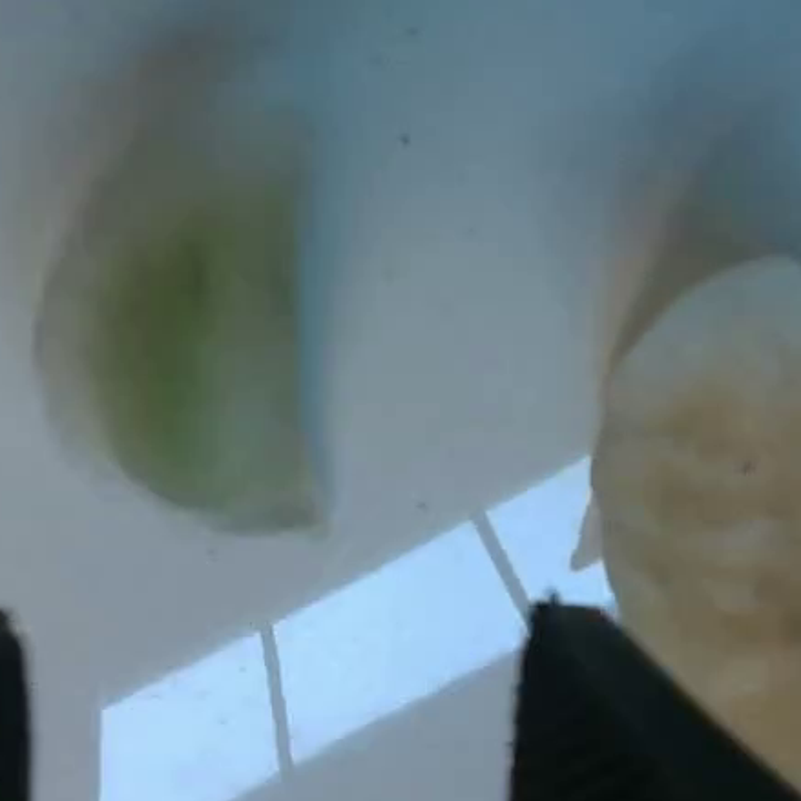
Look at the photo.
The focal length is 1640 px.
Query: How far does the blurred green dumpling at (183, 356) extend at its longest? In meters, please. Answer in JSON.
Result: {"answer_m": 0.036}
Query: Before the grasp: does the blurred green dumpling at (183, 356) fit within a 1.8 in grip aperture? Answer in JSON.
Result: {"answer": true}
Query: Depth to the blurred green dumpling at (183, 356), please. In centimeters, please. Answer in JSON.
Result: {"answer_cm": 15.5}
